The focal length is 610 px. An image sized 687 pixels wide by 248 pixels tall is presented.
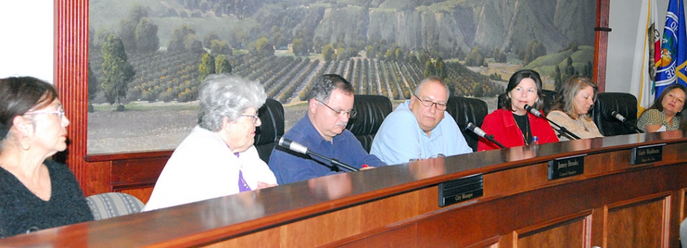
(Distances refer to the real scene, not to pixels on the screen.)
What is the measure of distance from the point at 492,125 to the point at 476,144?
63 centimetres

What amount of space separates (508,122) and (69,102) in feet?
7.48

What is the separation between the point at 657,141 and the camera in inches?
113

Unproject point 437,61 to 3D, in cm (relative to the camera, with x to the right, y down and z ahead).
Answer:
(73, -49, 473)

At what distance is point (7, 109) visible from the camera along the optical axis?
1.62 meters

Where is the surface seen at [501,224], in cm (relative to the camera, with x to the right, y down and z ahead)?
(54, 34, 208)

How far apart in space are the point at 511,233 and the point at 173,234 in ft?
4.63

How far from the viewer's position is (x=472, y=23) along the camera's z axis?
4.96m

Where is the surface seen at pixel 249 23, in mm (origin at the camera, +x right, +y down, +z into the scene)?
(-544, -582, 3537)

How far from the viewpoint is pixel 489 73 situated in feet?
16.8

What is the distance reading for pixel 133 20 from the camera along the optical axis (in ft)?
9.98

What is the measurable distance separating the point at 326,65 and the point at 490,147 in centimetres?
123

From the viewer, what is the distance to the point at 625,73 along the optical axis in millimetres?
6316

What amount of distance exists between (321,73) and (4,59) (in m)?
1.87

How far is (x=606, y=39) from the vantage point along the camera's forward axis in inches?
240

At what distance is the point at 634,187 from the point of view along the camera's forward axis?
275 cm

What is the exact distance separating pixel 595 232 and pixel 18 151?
216cm

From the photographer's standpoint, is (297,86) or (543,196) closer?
(543,196)

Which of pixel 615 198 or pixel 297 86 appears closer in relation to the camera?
pixel 615 198

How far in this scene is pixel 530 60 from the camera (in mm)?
5523

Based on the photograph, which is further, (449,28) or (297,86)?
(449,28)

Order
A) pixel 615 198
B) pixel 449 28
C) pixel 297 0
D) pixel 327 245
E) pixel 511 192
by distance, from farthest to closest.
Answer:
pixel 449 28
pixel 297 0
pixel 615 198
pixel 511 192
pixel 327 245

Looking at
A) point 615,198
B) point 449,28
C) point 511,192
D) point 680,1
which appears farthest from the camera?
point 680,1
